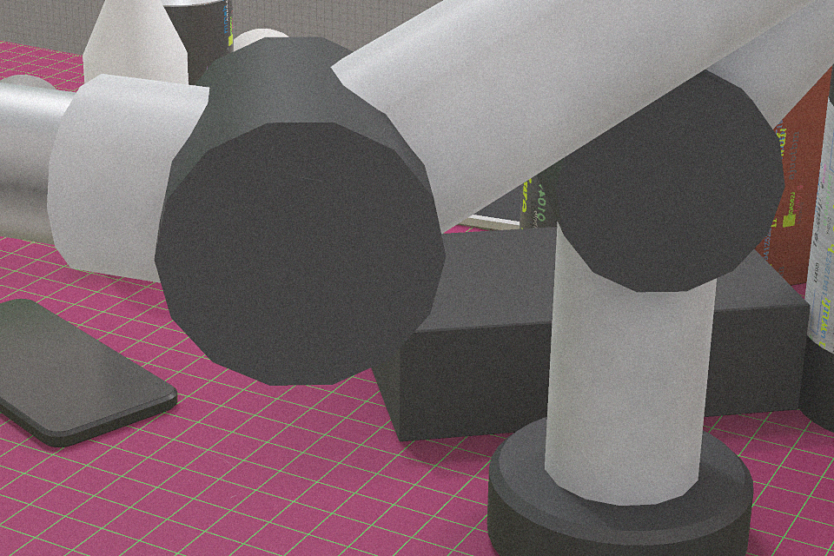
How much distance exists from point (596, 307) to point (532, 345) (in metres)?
0.141

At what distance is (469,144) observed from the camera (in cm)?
51.4

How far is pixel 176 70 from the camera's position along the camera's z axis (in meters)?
0.933

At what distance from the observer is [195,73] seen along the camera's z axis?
3.732 ft

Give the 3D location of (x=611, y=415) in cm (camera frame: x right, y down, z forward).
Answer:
(7.6, 5.4, 65.9)

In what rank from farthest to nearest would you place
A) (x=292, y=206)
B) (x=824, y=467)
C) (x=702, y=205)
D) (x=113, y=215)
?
(x=824, y=467), (x=702, y=205), (x=113, y=215), (x=292, y=206)

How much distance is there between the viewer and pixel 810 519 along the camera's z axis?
73.2 centimetres

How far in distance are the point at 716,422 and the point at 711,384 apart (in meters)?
0.019

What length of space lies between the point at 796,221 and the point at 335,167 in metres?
0.531

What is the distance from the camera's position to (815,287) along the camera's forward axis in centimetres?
79.9

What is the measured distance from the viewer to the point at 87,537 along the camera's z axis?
27.95 inches

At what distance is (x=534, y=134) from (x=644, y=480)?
0.199 metres

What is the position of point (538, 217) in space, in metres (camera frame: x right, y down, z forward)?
(0.067, -0.034, 0.933)

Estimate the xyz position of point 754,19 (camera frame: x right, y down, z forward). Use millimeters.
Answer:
(112, -86, 556)

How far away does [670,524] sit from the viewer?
0.661 m

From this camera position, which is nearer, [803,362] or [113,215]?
[113,215]

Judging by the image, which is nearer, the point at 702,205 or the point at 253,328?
the point at 253,328

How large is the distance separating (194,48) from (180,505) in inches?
18.60

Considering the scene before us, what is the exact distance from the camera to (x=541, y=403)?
2.613 feet

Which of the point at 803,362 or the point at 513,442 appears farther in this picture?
the point at 803,362

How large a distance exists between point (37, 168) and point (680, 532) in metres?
0.291

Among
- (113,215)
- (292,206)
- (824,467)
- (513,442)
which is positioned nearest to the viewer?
(292,206)

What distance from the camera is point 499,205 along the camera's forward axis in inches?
41.62
